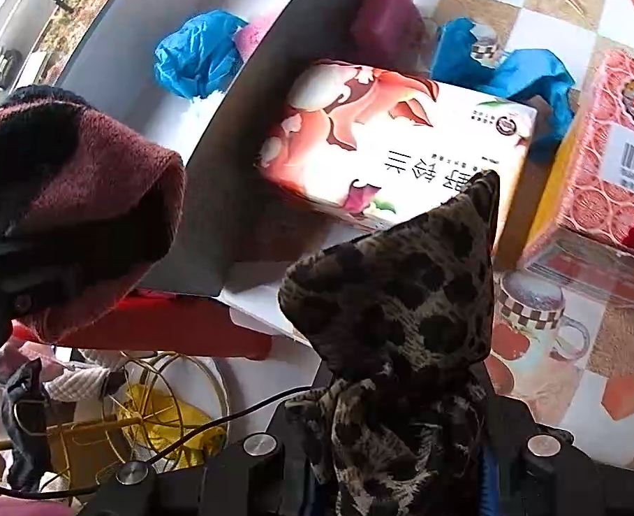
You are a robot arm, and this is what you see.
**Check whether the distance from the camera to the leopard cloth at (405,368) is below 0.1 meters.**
Yes

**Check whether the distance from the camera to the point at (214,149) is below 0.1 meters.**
No

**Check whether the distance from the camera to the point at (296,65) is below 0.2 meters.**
No

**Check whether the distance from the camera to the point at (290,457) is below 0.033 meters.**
No

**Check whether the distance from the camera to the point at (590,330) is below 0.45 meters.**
Yes

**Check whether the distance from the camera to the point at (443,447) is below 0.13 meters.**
Yes

